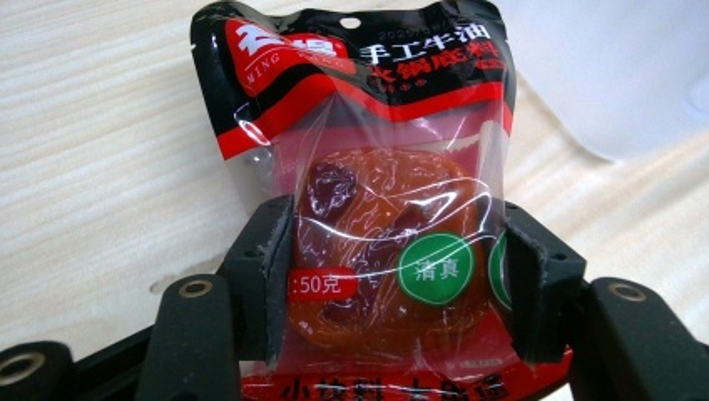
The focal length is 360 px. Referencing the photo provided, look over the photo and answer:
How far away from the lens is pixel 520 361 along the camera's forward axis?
0.078 meters

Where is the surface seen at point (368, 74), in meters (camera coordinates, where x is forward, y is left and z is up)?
(0.101, -0.004, 0.035)

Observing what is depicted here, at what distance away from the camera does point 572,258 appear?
0.070 m

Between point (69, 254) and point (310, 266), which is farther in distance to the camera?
point (69, 254)

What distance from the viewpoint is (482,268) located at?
0.077 meters

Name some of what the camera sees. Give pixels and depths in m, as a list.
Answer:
- red sauce packet (377, 219): 0.081 m

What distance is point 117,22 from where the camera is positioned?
18.5cm

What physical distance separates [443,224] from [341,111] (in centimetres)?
3.7

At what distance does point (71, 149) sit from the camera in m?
0.157

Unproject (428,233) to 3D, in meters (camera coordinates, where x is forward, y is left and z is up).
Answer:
(0.079, -0.016, -0.007)

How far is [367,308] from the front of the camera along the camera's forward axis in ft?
0.257

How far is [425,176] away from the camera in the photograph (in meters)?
0.083

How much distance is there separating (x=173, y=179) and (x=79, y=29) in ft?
0.337

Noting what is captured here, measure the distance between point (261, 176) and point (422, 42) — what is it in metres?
0.063

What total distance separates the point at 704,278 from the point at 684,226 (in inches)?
0.94

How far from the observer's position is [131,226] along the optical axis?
0.146 m

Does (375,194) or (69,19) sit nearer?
(375,194)

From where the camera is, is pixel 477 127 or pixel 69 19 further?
pixel 69 19
